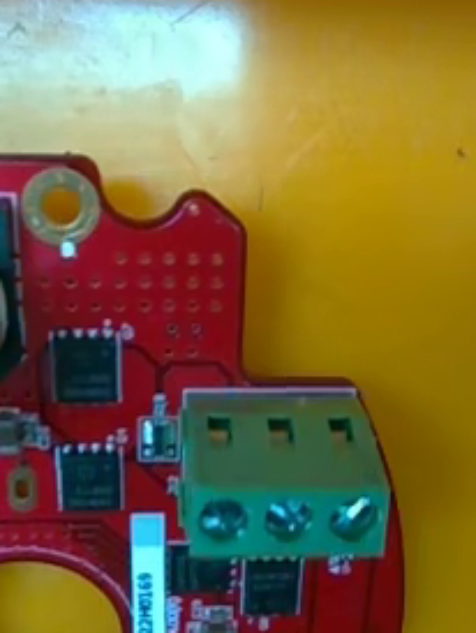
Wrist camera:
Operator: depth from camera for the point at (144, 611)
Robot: It's 0.086 m away.
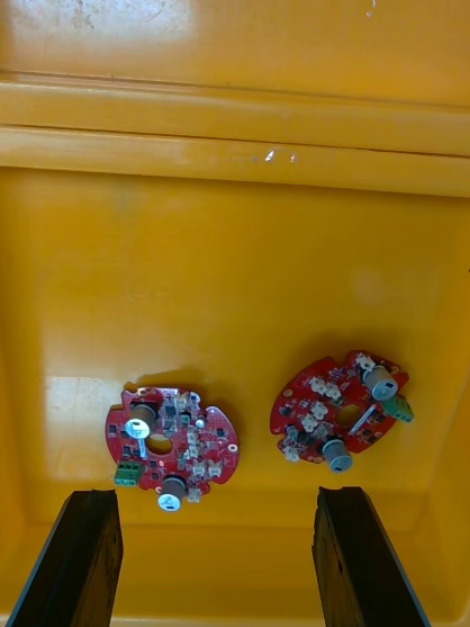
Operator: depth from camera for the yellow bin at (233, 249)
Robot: It's 0.248 m away.
